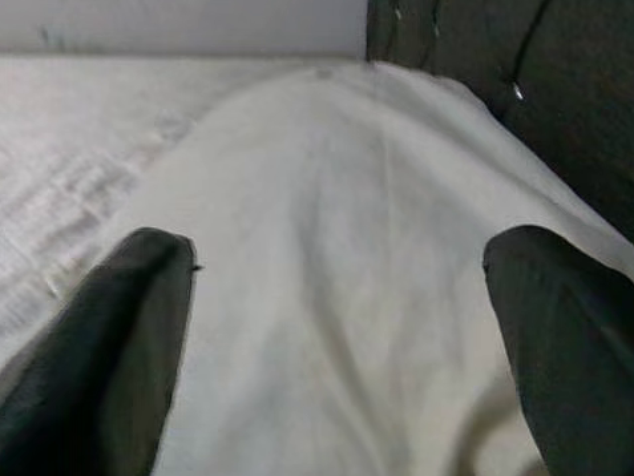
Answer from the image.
- i need the depth for the point at (352,95)
(in centimeters)
- 38.7 centimetres.
- How far is the point at (524,271) from where the picture was taken? (in centimeters)
- 9.1 centimetres.
- How far into the scene is the point at (485,382), counting from the camera? (in centimeters)
- 16.8 centimetres.
- how far is the point at (604,128) from the point at (463,208) in real life
(in centimeters)
- 12.9 centimetres.
- What's the range from the camera to the point at (604,128)? (in centimeters)
- 30.8 centimetres.
- Quick one: depth of the point at (302,416)? (in centimeters)
- 18.0 centimetres.
